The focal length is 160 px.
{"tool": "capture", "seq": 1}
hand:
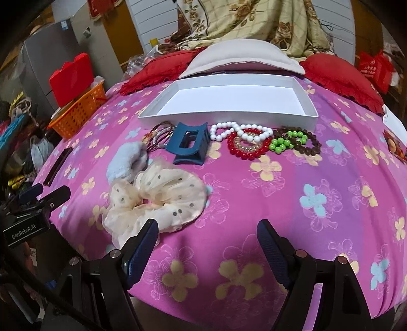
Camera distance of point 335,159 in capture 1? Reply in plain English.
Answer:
The distance between the lens and point 335,159 in capture 1 is 16.9 centimetres.
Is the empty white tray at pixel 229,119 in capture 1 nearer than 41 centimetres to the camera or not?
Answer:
yes
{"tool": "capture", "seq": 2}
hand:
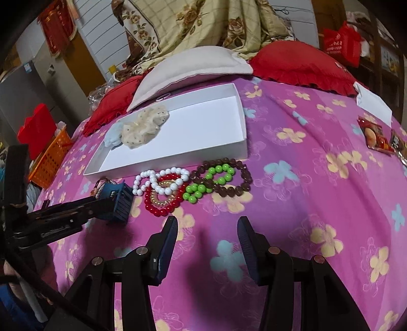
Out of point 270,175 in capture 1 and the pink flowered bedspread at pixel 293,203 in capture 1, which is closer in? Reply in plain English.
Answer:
In the depth comparison of point 270,175 in capture 1 and the pink flowered bedspread at pixel 293,203 in capture 1, the closer one is the pink flowered bedspread at pixel 293,203 in capture 1.
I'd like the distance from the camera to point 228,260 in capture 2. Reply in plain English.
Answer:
The range from the camera to point 228,260 in capture 2 is 13.7 centimetres.
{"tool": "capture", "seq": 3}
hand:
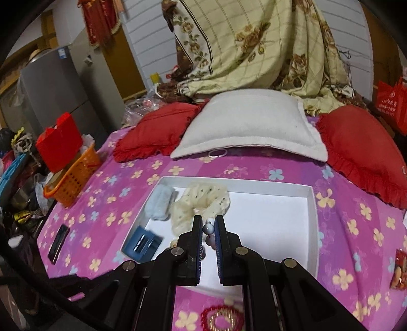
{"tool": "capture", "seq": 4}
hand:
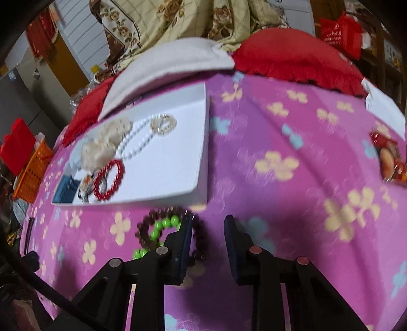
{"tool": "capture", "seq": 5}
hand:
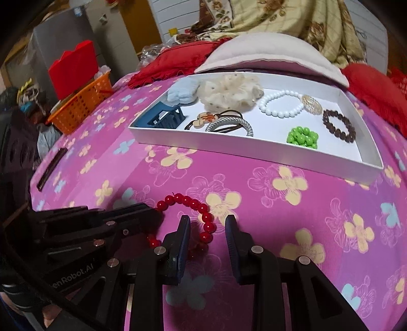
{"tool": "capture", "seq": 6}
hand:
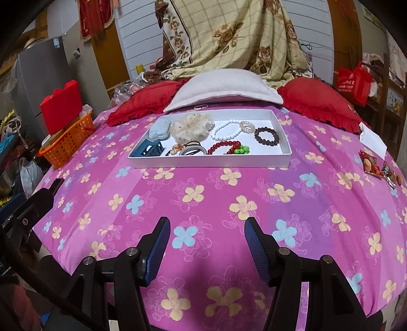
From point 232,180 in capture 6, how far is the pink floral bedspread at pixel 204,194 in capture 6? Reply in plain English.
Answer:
The distance of point 232,180 in capture 6 from the pink floral bedspread at pixel 204,194 in capture 6 is about 5.5 centimetres.
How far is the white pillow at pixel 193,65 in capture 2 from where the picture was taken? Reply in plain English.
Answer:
In camera coordinates, the white pillow at pixel 193,65 in capture 2 has a depth of 36.8 centimetres.
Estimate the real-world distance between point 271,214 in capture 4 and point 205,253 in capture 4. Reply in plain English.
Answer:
In the real scene, point 271,214 in capture 4 and point 205,253 in capture 4 are separated by 6.6 centimetres, point to point.
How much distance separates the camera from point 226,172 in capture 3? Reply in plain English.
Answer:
The scene depth at point 226,172 in capture 3 is 37.7 centimetres.
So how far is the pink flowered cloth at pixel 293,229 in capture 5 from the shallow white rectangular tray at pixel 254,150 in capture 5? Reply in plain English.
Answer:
In the real scene, the pink flowered cloth at pixel 293,229 in capture 5 and the shallow white rectangular tray at pixel 254,150 in capture 5 are separated by 8.4 centimetres, point to point.
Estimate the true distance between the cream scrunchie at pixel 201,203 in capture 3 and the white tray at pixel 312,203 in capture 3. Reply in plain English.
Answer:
The real-world distance between the cream scrunchie at pixel 201,203 in capture 3 and the white tray at pixel 312,203 in capture 3 is approximately 20.7 centimetres.
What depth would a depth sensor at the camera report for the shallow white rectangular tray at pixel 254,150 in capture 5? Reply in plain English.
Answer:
The shallow white rectangular tray at pixel 254,150 in capture 5 is at a depth of 15.0 centimetres.
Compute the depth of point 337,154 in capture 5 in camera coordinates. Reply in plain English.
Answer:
Relative to the camera, point 337,154 in capture 5 sits at a depth of 14.0 centimetres.
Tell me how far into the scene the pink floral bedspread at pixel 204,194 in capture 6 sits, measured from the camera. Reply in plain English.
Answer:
Looking through the camera, the pink floral bedspread at pixel 204,194 in capture 6 is about 25.7 centimetres away.
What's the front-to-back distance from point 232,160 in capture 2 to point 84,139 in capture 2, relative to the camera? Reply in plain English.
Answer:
The distance from the camera to point 84,139 in capture 2 exceeds that to point 232,160 in capture 2 by 33.0 centimetres.
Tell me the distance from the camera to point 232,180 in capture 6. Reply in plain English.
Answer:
The distance between the lens and point 232,180 in capture 6 is 26.8 centimetres.
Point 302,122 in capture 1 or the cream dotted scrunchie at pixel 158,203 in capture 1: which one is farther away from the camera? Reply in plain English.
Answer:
Of point 302,122 in capture 1 and the cream dotted scrunchie at pixel 158,203 in capture 1, the camera is farther from point 302,122 in capture 1.
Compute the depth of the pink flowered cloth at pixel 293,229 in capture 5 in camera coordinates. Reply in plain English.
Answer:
From the lens, the pink flowered cloth at pixel 293,229 in capture 5 is about 11.2 centimetres away.
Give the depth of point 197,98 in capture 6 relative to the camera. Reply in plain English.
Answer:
The camera sees point 197,98 in capture 6 at a depth of 49.7 centimetres.
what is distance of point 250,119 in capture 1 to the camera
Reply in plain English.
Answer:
Along the camera's viewing axis, point 250,119 in capture 1 is 22.9 centimetres out.
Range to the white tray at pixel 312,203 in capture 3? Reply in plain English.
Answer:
Seen from the camera, the white tray at pixel 312,203 in capture 3 lies at a depth of 23.1 centimetres.
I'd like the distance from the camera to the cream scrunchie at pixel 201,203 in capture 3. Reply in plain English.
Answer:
The z-distance from the camera to the cream scrunchie at pixel 201,203 in capture 3 is 29.0 centimetres.
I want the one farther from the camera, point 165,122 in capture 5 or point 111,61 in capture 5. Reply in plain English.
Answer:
As for point 165,122 in capture 5 and point 111,61 in capture 5, the farther away is point 111,61 in capture 5.
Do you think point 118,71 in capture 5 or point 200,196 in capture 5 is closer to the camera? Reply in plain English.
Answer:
Checking point 118,71 in capture 5 against point 200,196 in capture 5, the one with less depth is point 200,196 in capture 5.
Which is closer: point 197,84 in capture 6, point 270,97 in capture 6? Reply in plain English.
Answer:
Depth-wise, of point 197,84 in capture 6 and point 270,97 in capture 6, the nearer is point 270,97 in capture 6.
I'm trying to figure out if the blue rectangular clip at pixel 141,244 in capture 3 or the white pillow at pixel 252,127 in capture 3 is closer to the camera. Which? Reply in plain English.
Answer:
Of the two, the blue rectangular clip at pixel 141,244 in capture 3 and the white pillow at pixel 252,127 in capture 3, the one nearest the camera is the blue rectangular clip.
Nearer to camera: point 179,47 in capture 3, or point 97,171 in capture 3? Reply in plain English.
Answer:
For point 179,47 in capture 3 versus point 97,171 in capture 3, closer to the camera is point 97,171 in capture 3.
